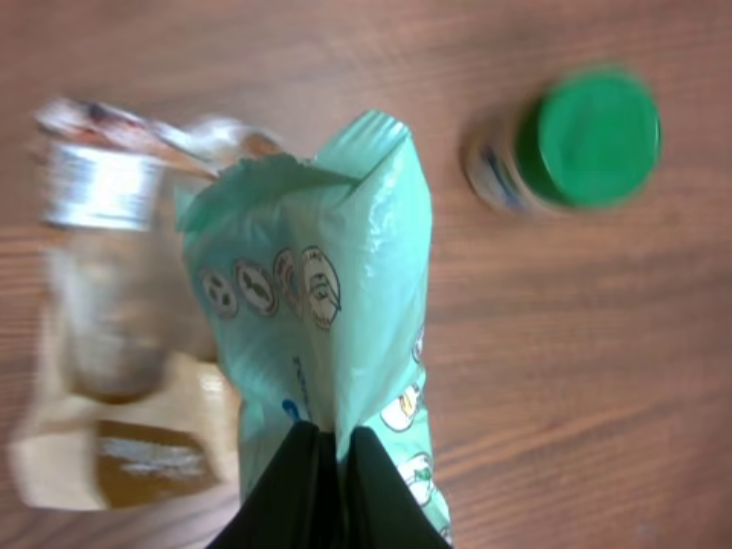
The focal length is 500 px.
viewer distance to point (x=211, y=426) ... 23.8 centimetres
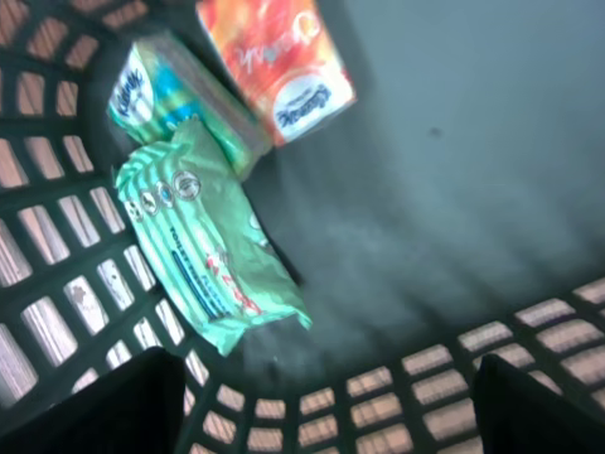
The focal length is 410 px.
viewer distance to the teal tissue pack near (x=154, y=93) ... 19.9 centimetres
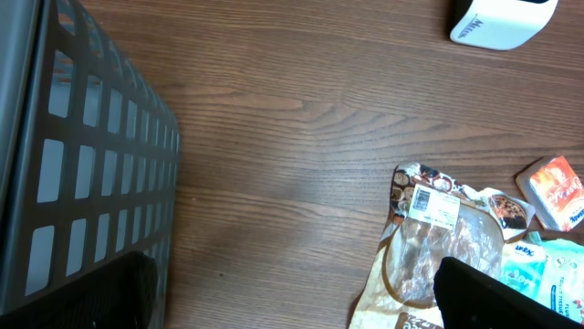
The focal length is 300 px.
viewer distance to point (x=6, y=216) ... 9.8 centimetres
